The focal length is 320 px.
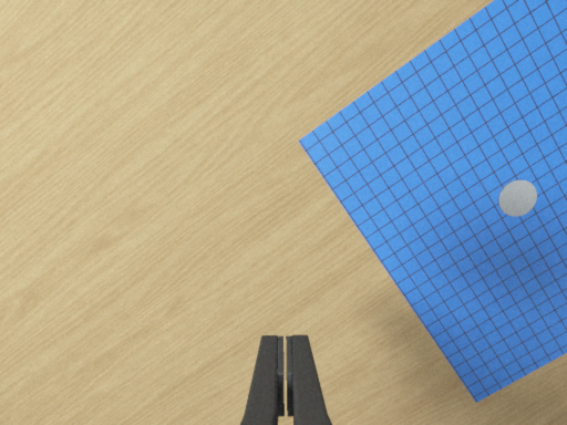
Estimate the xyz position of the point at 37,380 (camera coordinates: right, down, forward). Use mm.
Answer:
(-182, 124, 236)

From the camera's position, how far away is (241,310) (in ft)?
0.74

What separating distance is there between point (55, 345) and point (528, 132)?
350 mm

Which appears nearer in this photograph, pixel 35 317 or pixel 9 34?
pixel 9 34

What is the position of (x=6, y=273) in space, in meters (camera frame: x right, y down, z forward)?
(-0.191, 0.042, 0.219)

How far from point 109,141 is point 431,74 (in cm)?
20.2

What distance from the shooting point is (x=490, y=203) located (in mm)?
208

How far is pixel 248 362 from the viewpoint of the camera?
0.763 ft

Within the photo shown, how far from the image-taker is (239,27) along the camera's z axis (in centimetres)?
18.7

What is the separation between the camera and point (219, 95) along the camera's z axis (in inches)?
7.68

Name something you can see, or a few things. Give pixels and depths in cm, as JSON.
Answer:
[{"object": "coin", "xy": [517, 197], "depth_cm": 20.5}]

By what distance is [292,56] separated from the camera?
19.1 cm

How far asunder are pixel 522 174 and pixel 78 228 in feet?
0.96

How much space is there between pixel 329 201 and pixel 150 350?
167 millimetres

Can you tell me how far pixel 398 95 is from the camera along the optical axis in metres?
0.20

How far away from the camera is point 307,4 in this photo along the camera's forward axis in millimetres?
185
